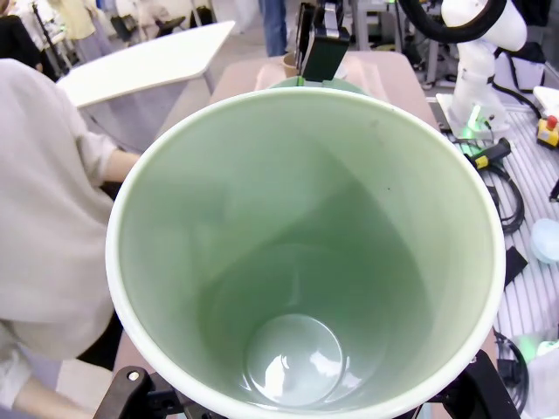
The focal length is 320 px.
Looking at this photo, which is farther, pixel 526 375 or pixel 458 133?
pixel 458 133

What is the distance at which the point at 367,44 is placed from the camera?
7.069 feet

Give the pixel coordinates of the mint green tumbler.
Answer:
(306, 254)

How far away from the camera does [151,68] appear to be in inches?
48.26

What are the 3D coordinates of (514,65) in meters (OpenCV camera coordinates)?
(1.653, -1.044, 1.613)

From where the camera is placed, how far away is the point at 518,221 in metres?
0.619

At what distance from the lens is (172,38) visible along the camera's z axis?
1435 mm

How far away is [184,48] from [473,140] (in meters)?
1.258

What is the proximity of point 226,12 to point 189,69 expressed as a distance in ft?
10.656

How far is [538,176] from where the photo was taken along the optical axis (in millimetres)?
691

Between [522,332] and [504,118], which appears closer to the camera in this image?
[522,332]

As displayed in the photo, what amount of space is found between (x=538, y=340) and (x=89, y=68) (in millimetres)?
2248

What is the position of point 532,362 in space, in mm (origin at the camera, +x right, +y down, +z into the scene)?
(475, 278, 411)

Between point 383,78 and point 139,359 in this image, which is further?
point 383,78

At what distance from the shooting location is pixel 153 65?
4.091ft

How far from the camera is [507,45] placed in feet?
1.912

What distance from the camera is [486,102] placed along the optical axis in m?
0.759

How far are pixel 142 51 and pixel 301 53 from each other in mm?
1540
